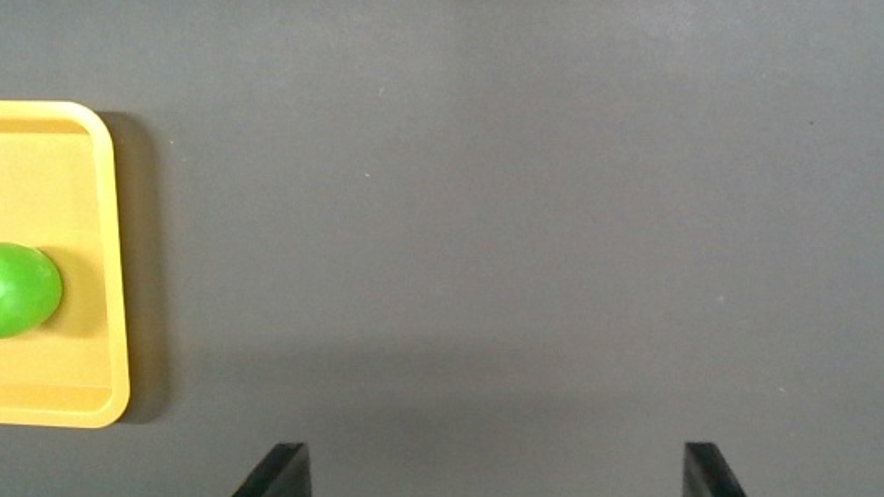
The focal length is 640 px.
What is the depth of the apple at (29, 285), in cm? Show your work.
True size ≈ 6.6 cm
Edges: (29, 247), (29, 329)
Size in the image = 329 - 247 = 82 px
Distance = focal length · true size / size in the image = 640 · 6.6 / 82 = 51.5 cm
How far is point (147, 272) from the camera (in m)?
0.535
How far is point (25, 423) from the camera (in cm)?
53.7
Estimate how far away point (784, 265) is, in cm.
48.8
